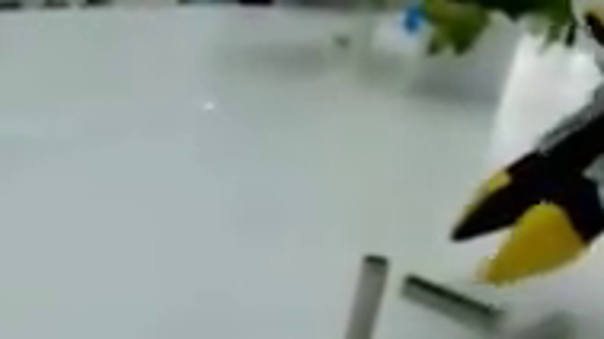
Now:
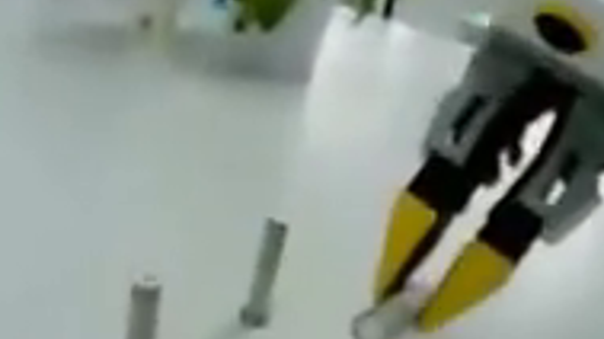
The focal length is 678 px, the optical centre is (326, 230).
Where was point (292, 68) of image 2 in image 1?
[484, 90]
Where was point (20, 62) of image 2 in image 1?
[221, 74]
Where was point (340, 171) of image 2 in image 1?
hidden
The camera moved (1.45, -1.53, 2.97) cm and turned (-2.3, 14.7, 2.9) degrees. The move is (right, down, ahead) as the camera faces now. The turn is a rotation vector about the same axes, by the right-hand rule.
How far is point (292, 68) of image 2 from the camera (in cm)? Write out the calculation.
In image 1: (484, 90)
Lens distortion: small
Without the rotation = (484, 90) rotated by (2.3, -14.7, -2.9) degrees = (300, 62)
Shift in x = 300 - 292 = 8 px, too small to triangulate
Depth by eye ≈ 87.4 cm
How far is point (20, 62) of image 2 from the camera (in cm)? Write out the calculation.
In image 1: (221, 74)
Lens distortion: too large to triangulate
Depth by eye ≈ 70.6 cm
